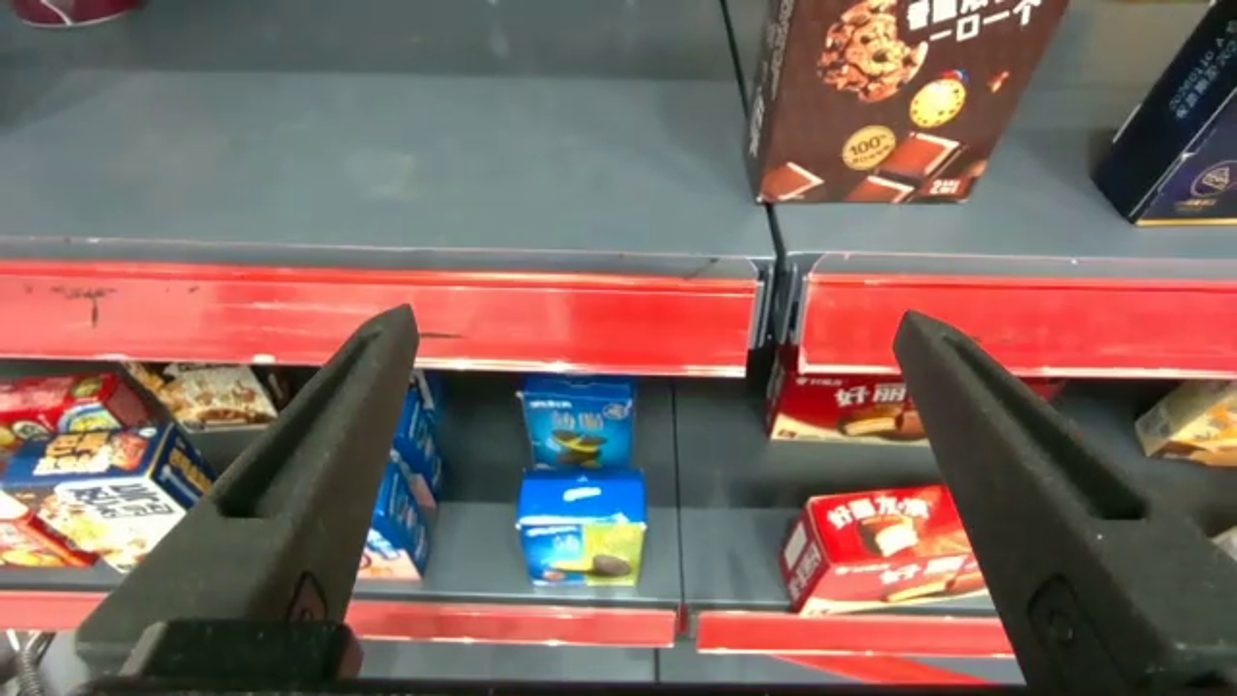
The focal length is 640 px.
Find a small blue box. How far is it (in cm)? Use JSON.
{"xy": [576, 406], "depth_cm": 57.1}
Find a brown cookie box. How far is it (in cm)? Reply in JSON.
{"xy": [891, 76], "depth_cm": 22.2}
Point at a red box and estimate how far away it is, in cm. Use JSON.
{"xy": [878, 553], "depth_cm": 47.4}
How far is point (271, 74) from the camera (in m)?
0.340
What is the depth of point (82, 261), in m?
0.248
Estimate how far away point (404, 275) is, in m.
0.245
